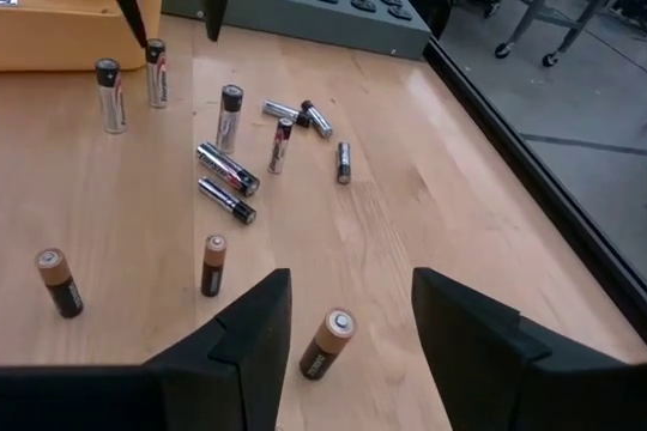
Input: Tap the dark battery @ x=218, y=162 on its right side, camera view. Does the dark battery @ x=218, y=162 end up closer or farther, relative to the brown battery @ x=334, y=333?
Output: farther
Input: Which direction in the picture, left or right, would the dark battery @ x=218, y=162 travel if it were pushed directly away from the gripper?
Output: left
